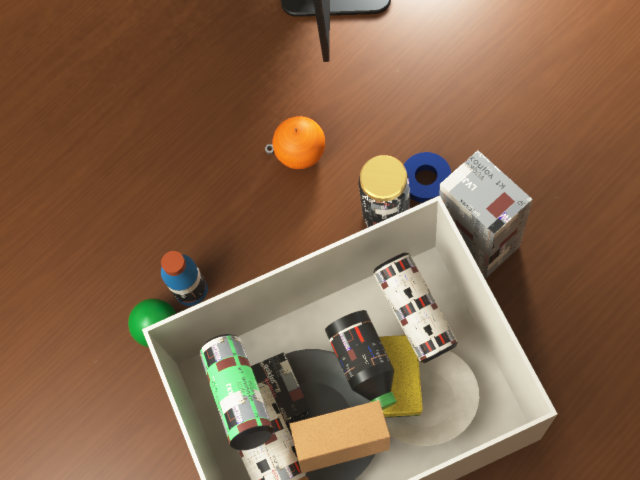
<question>Please determine how far apart pixel x=48, y=309 and the box at x=486, y=211 are.</question>
<answer>0.63 meters</answer>
<question>Please determine how far apart pixel x=59, y=239 and the can at x=415, y=307 are.</question>
<answer>0.55 meters</answer>
<question>Please determine how far apart pixel x=431, y=299 and pixel x=494, y=159 are.</question>
<answer>0.29 meters</answer>
<question>Please determine how far apart pixel x=540, y=122 and pixel x=601, y=315 are.</question>
<answer>0.30 meters</answer>
<question>What depth does the camera see pixel x=540, y=122 at?</question>
<answer>1.49 meters</answer>
<question>What's the camera's distance to the can at x=415, y=307?</question>
<answer>1.27 meters</answer>
<question>Please report the distance between the lens and pixel x=59, y=239.</question>
<answer>1.49 meters</answer>
<question>Which has the larger depth value, pixel x=494, y=159 or the box at x=486, y=211?</question>
<answer>pixel x=494, y=159</answer>
